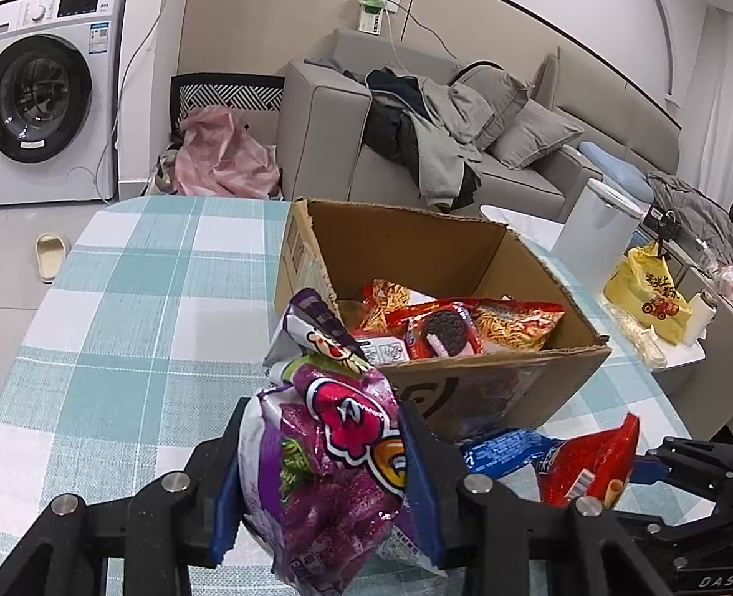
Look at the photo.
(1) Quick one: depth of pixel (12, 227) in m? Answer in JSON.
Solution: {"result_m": 1.178}
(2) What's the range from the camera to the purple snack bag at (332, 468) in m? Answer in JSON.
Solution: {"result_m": 0.093}
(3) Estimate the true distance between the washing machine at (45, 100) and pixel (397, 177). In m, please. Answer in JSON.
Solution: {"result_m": 1.706}
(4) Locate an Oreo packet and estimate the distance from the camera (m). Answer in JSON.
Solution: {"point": [441, 334], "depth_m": 0.307}
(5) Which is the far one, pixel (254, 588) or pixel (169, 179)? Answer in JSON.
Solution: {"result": "pixel (169, 179)"}
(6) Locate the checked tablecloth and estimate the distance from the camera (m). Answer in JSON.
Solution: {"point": [139, 356], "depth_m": 0.309}
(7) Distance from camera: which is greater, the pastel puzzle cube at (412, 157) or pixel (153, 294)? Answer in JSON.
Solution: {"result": null}
